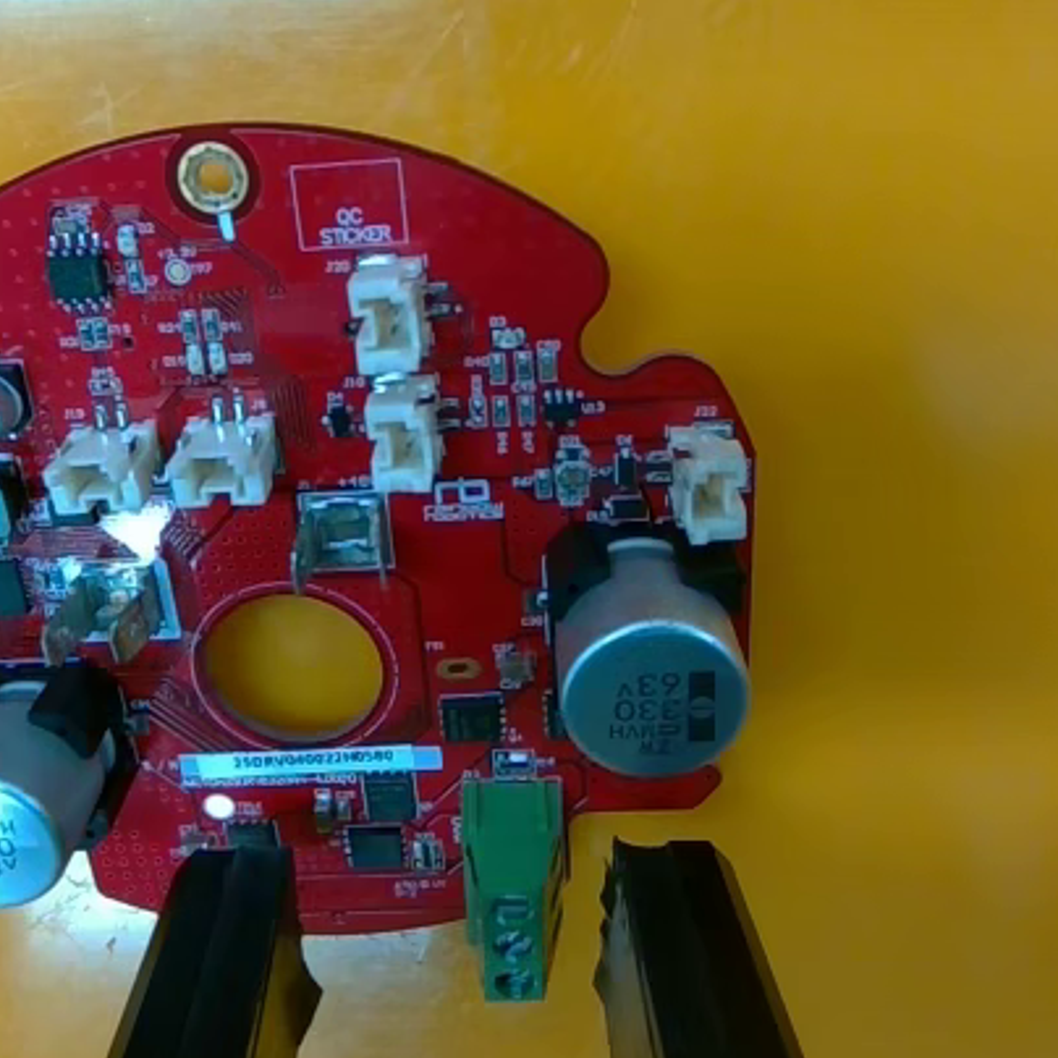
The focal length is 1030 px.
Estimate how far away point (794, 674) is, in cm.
10.9
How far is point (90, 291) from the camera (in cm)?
8.9
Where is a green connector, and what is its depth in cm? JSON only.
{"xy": [511, 883], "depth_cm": 10.1}
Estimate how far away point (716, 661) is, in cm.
8.4
